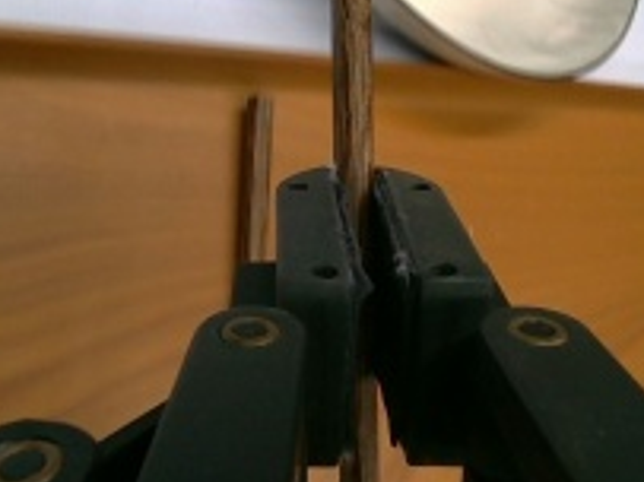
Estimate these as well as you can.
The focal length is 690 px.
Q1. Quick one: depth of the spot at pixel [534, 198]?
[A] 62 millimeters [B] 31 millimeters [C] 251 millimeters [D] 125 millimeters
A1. C

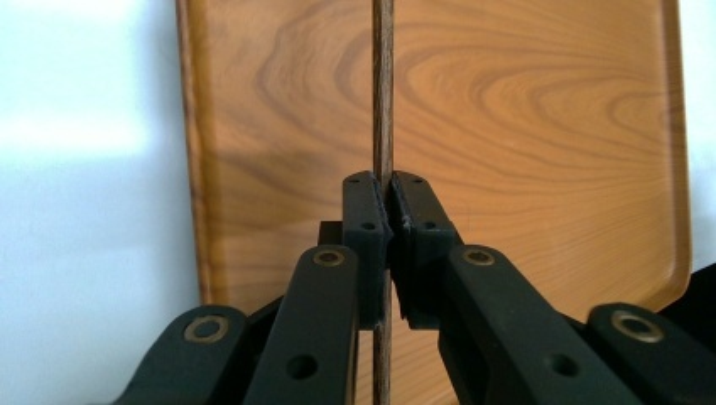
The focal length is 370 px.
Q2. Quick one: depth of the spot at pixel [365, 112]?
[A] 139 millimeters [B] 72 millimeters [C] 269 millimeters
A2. A

